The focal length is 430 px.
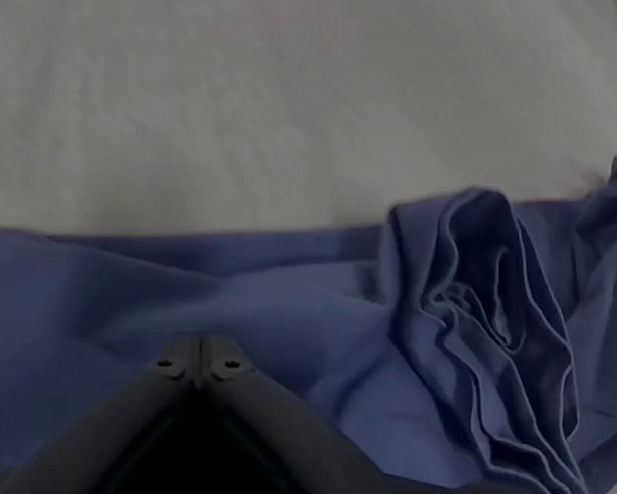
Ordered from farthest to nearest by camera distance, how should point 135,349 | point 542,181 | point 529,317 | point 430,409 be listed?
point 542,181 > point 529,317 > point 430,409 > point 135,349

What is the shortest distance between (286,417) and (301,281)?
0.09 meters

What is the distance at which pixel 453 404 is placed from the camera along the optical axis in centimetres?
16.7

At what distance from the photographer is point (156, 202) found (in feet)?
0.57

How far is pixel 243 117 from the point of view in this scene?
215 millimetres

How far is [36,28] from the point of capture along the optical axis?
0.20 metres

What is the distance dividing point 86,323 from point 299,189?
0.11m

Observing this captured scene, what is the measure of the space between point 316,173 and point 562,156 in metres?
0.21

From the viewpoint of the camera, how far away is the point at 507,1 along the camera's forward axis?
43.1 centimetres

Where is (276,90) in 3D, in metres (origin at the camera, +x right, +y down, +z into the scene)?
(-0.016, -0.088, 0.233)

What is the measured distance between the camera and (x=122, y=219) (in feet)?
0.54

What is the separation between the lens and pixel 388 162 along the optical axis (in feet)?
0.76

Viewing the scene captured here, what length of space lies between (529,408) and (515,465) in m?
0.03

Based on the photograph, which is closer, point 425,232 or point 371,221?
point 425,232

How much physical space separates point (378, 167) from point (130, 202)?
12.8 cm

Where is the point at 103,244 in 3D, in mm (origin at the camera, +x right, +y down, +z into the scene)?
(-80, 1, 157)

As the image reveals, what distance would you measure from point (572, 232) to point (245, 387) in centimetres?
22.9

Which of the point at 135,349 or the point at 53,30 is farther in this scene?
the point at 53,30

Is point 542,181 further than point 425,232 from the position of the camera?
Yes

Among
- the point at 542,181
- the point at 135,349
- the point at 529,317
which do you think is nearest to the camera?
the point at 135,349

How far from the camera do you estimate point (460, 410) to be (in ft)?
0.54

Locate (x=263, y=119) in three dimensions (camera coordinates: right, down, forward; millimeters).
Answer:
(-23, -67, 218)

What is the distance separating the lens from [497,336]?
0.19 m
